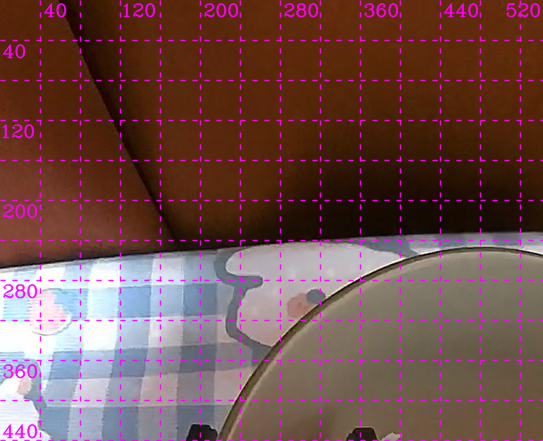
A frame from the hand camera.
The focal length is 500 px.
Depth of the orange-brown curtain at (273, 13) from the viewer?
Around 15.0 centimeters

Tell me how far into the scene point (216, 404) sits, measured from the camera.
Around 18.3 centimeters

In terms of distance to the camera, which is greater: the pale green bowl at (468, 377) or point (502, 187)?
Point (502, 187)

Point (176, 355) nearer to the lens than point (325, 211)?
Yes

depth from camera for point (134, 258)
Around 23.0 centimeters

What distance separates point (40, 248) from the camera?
Around 22.0 centimeters

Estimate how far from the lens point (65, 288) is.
Around 22.1 centimeters

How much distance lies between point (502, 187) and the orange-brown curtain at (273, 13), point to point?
Around 13.7 centimeters

